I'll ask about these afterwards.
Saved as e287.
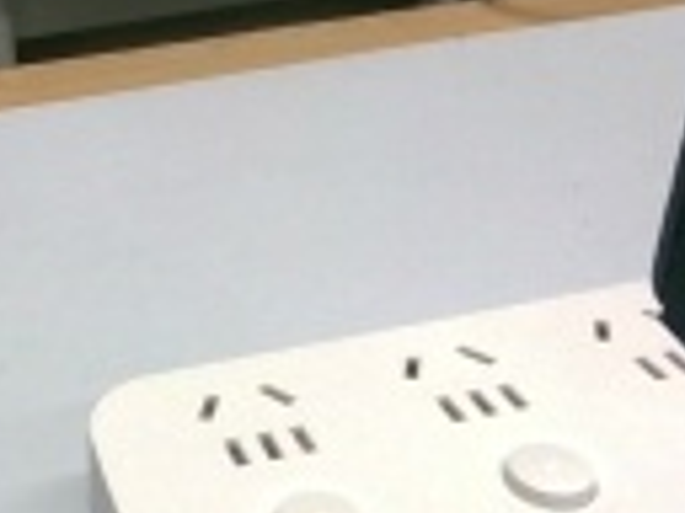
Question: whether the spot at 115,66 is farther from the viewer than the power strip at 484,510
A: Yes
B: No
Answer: A

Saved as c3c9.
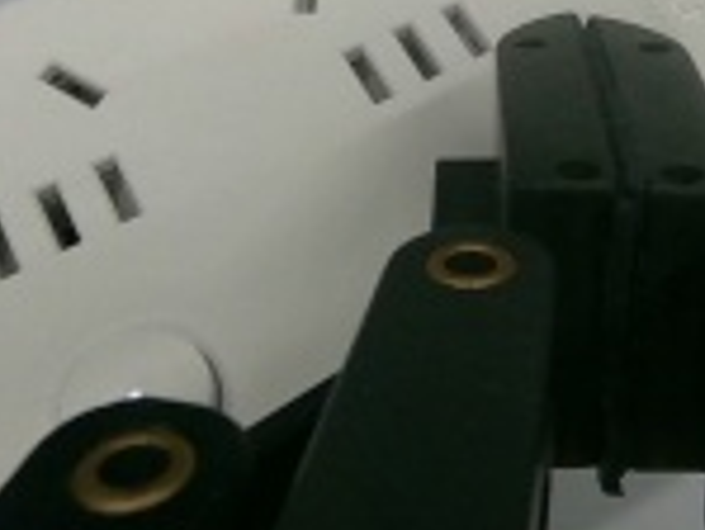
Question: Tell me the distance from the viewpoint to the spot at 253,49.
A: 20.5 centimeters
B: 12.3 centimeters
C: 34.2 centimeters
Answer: B

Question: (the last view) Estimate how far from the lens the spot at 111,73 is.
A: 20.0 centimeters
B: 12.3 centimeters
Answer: B

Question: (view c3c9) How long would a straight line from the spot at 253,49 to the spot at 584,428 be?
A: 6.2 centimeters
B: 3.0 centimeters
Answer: A

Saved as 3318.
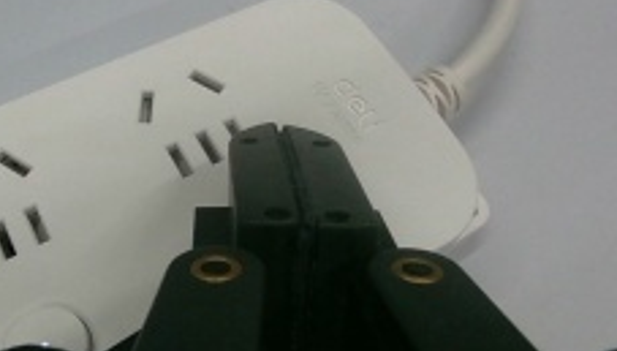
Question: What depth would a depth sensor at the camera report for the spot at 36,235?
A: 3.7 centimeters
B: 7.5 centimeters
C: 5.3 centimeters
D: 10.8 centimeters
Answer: D

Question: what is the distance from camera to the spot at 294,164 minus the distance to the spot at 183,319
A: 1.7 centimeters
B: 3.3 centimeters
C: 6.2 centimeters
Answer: B

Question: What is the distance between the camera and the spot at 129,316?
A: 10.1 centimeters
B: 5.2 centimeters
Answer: A

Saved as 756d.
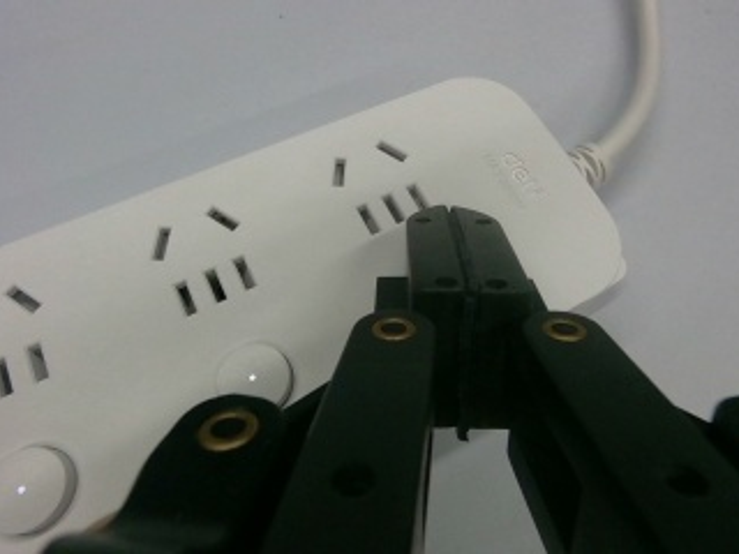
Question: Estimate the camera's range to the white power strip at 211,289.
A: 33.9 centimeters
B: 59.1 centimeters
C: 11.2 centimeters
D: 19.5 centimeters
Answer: C

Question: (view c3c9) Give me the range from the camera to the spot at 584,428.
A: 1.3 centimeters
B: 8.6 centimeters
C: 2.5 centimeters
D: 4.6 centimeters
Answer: B

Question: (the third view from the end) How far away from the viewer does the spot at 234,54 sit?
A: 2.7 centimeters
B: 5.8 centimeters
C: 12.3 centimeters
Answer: C

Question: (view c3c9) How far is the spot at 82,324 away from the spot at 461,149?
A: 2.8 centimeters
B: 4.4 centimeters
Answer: B

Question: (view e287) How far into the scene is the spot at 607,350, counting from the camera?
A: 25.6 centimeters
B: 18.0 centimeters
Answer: A

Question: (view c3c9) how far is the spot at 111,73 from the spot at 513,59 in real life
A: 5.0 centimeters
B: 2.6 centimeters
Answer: A

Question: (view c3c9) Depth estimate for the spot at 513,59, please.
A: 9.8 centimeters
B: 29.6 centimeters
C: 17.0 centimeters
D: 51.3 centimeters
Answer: A

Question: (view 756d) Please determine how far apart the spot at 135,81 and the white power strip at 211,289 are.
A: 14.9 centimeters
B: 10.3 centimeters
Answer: B

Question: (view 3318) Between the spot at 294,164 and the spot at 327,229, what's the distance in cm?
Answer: 2.0 centimeters

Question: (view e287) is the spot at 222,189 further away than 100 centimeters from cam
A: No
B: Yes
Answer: A

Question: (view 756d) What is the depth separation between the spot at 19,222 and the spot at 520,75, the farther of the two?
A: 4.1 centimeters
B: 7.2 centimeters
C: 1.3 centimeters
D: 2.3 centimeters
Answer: D

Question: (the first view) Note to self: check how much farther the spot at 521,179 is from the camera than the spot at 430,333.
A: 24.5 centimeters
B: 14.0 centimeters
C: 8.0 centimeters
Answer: B

